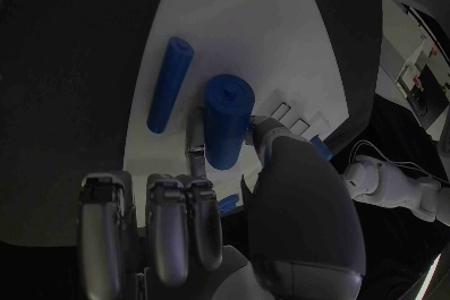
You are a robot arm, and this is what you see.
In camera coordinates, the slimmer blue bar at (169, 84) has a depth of 7.5 centimeters.
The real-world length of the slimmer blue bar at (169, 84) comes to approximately 5.0 centimeters.
